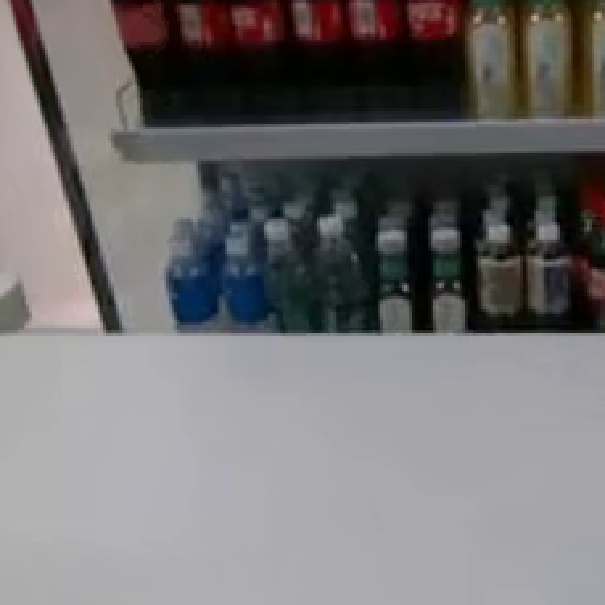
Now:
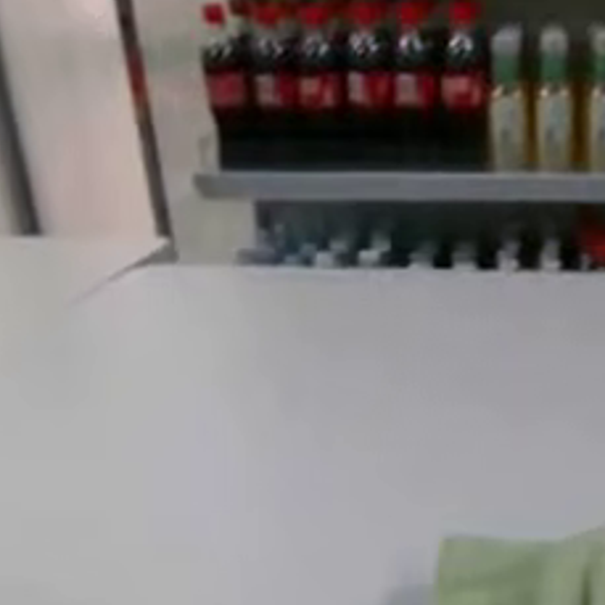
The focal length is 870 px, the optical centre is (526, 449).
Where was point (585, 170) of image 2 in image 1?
[586, 113]
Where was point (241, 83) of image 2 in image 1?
[160, 15]
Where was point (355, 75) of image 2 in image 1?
[301, 2]
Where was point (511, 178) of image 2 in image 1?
[497, 126]
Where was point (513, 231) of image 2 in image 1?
[502, 185]
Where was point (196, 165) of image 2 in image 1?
[116, 120]
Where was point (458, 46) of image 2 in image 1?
out of view
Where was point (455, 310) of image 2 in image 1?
[432, 425]
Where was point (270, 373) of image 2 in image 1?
out of view
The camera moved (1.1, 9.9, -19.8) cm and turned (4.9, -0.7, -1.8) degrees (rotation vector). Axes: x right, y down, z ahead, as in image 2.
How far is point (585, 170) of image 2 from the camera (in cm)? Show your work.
Same point in image 1: (586, 113)
Lens distortion: small
Corrected for the turn = (586, 113) rotated by (-4.9, 0.7, 1.8) degrees = (604, 198)
Parallax in y = 198 - 170 = 28 px
Pixels from centre = 198 - 449 = -251 px
Depth = (focal length × move down - pixels from centre × move ahead) / parallax = (870 × 9.9 - (-251) × (-19.8)) / 28 = (8613 - 4969.8) / 28 = 3643.2 / 28 = 130.1 cm
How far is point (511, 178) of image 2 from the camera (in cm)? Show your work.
Same point in image 1: (497, 126)
Lens distortion: small
Corrected for the turn = (497, 126) rotated by (-4.9, 0.7, 1.8) degrees = (517, 208)
Parallax in y = 208 - 178 = 30 px
Pixels from centre = 208 - 449 = -241 px
Depth = (focal length × move down - pixels from centre × move ahead) / parallax = (870 × 9.9 - (-241) × (-19.8)) / 30 = (8613 - 4771.8) / 30 = 3841.2 / 30 = 128.0 cm
